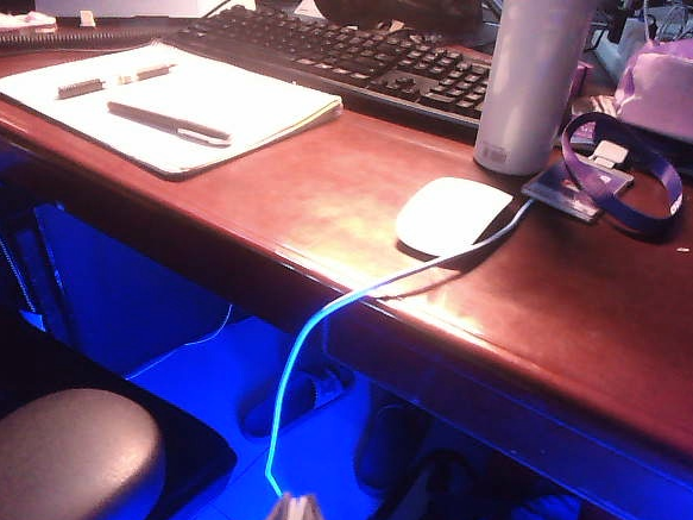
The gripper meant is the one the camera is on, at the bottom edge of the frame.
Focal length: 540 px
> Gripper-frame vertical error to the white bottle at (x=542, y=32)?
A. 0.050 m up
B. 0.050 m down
A. 0.050 m up
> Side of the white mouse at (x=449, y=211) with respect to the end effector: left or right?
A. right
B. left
A. right
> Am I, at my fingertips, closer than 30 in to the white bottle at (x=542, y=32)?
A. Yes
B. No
A. Yes
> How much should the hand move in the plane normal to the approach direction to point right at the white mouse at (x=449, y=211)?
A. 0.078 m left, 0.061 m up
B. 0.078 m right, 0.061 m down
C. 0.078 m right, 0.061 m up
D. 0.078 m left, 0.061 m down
B. 0.078 m right, 0.061 m down
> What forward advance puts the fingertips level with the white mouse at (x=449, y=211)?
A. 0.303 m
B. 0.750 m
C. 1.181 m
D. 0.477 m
A. 0.303 m
